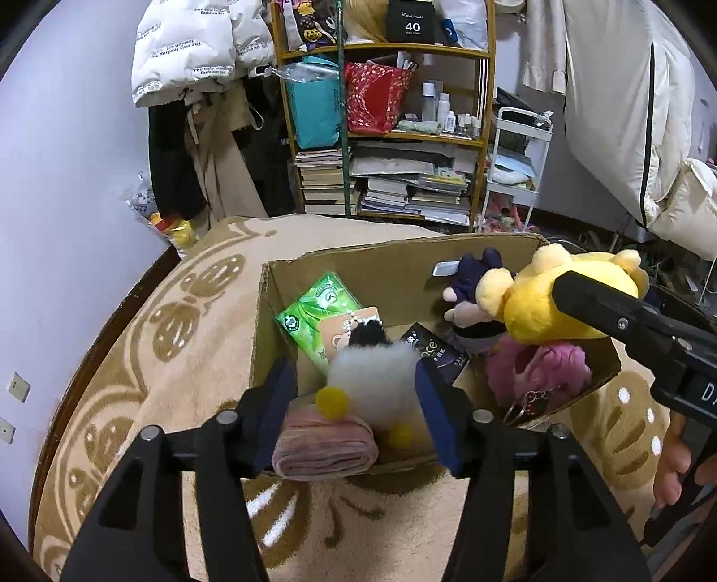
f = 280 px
what depth is the cardboard box at <395, 268> at
A. 15.5 in B. 28.2 in C. 4.7 in D. 8.5 in
Answer:
D.
Depth estimate for the loaded wooden shelf at <425, 136>, please.
A. 16.4 in B. 30.8 in C. 8.8 in
Answer:
B.
Straight-line distance, the loaded wooden shelf at <425, 136> to the folded pink cloth at <323, 442>?
A. 7.7 in B. 36.4 in C. 16.7 in
Answer:
B.
The folded pink cloth at <323, 442> and the spot at pixel <303, 520>: which of them is farther from the lens?
A. the folded pink cloth at <323, 442> B. the spot at pixel <303, 520>
Answer:
B.
Does the pink plush toy at <537, 366> appear closer to the camera than the green tissue pack at <313, 308> in this picture?
A. No B. Yes
Answer:
B.
I'd like the distance from the camera to the spot at pixel <266, 460>.
A. 5.1 in B. 2.7 in C. 9.9 in
Answer:
B.
what is distance of the spot at pixel <473, 155> to the camera
A. 63.2 in B. 8.7 in C. 16.9 in D. 32.7 in
Answer:
D.
How far are the cardboard box at <395, 268> and the spot at pixel <266, 460> from each other?
A. 6.9 in B. 4.2 in
Answer:
A.
